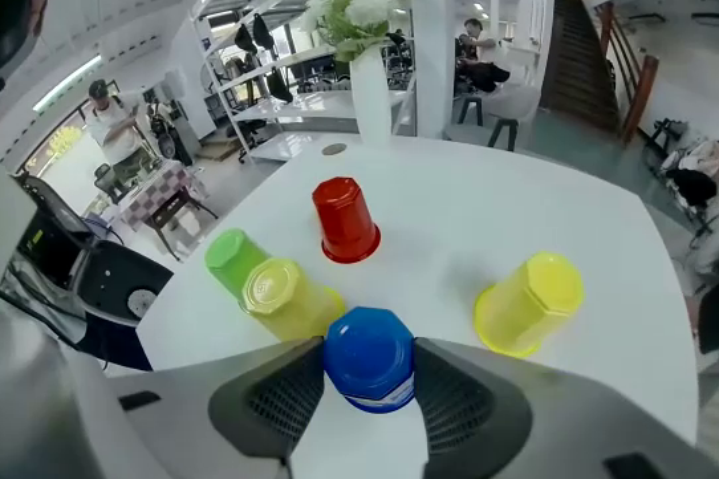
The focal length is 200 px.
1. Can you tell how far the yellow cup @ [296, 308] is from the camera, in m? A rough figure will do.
About 0.13 m.
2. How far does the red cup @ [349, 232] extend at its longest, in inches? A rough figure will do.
About 4 in.
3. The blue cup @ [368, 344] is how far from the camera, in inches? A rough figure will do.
About 4 in.
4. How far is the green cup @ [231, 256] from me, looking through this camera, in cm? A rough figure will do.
About 15 cm.
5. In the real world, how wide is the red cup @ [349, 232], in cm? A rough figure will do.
About 5 cm.
